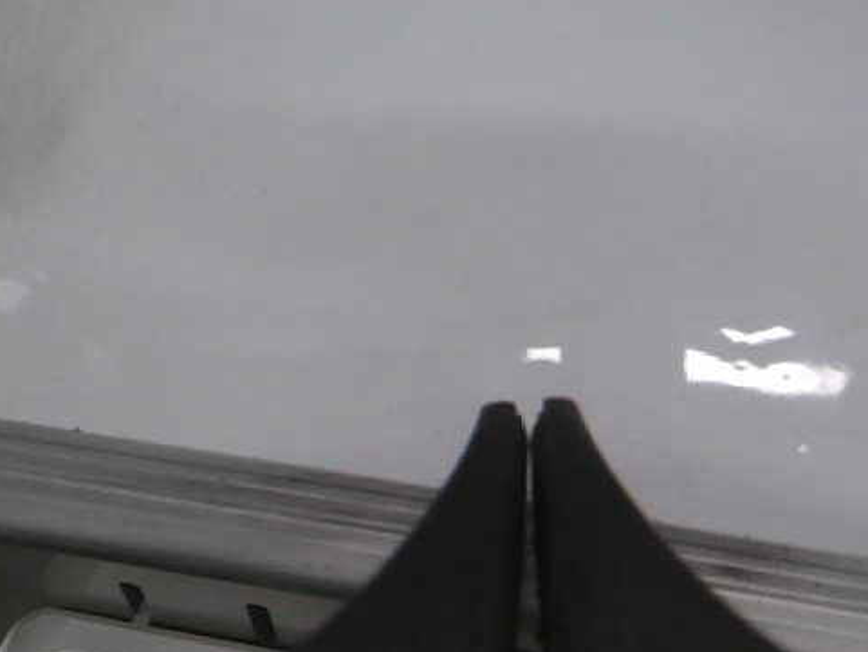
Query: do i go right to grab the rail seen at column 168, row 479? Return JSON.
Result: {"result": false}
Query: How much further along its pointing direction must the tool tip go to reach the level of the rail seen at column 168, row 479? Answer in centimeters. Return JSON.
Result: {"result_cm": 3.2}
